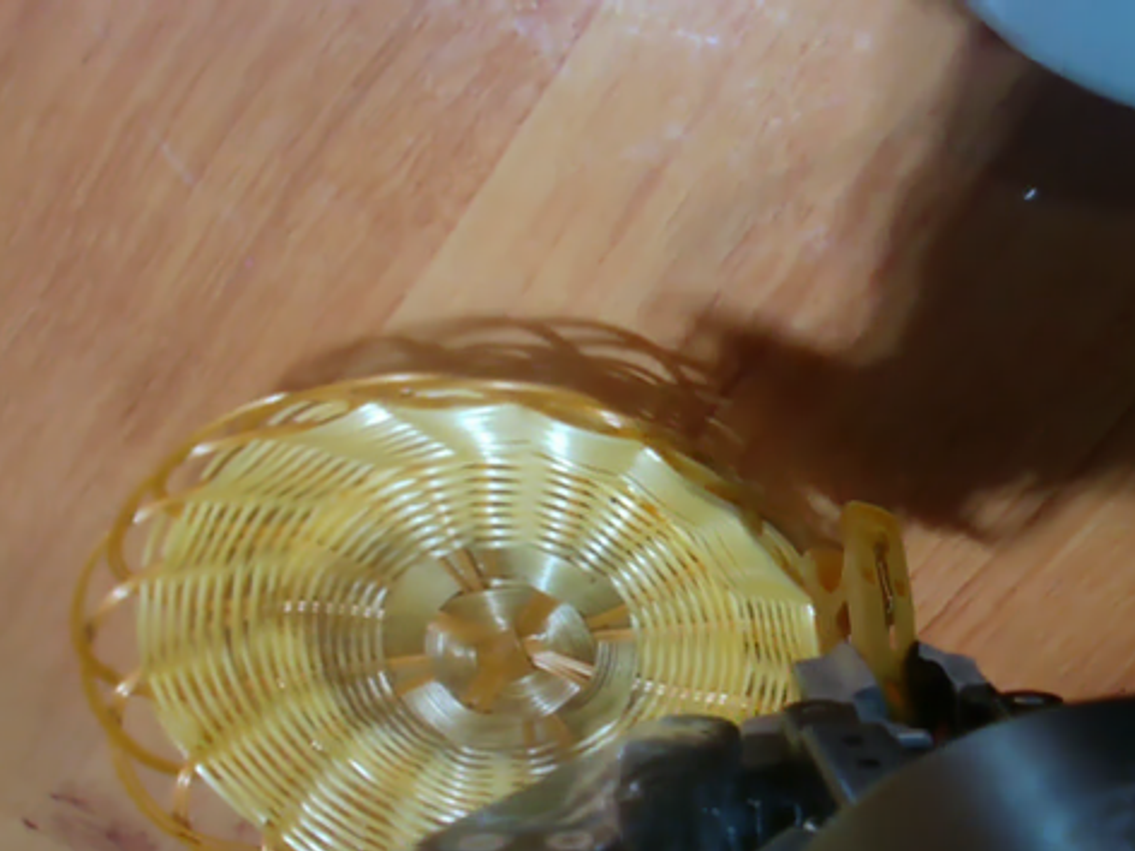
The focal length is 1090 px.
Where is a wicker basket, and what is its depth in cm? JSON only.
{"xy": [441, 573], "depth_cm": 31.4}
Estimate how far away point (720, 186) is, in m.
0.272
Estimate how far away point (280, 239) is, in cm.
28.6
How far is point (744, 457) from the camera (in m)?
0.305
